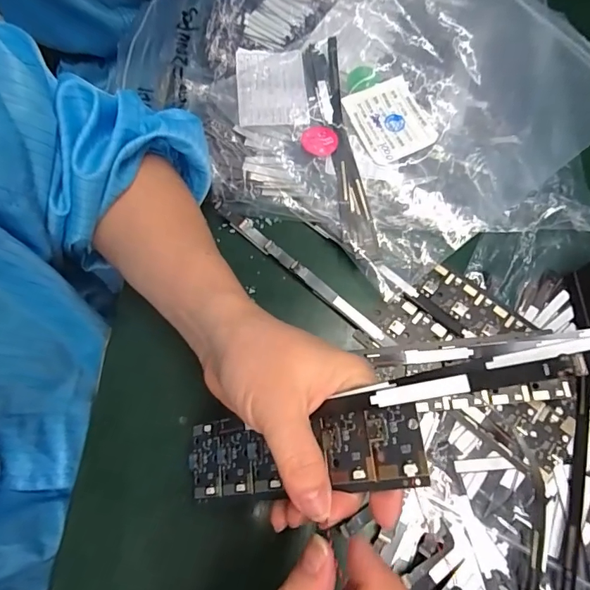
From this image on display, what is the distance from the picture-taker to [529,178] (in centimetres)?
29.4

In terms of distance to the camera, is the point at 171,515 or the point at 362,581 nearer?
the point at 362,581

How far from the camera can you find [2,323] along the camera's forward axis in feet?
0.712

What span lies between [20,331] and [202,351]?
99 mm

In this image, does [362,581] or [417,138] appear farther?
[417,138]

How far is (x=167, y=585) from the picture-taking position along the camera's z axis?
228mm

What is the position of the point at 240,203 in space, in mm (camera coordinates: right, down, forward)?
(-36, -61, 296)

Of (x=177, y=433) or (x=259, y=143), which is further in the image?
(x=259, y=143)

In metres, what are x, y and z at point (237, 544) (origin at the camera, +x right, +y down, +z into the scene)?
(-0.030, 0.134, 0.236)

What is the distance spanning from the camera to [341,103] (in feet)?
1.017

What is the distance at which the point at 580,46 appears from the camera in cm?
34.2

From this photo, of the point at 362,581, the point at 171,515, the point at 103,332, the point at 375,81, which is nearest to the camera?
the point at 362,581

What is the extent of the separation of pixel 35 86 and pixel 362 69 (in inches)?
8.60

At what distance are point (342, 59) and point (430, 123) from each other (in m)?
0.084

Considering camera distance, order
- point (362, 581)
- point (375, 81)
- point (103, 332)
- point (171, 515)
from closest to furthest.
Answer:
point (362, 581)
point (171, 515)
point (103, 332)
point (375, 81)

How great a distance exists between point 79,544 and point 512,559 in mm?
224

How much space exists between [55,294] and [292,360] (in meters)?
0.142

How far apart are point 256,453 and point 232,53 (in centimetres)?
28.5

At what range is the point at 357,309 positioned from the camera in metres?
0.275

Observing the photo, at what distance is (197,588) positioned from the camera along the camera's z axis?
0.228 metres

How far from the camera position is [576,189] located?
298mm

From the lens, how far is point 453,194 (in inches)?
11.41

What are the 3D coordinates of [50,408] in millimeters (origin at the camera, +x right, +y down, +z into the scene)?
(-144, 66, 263)
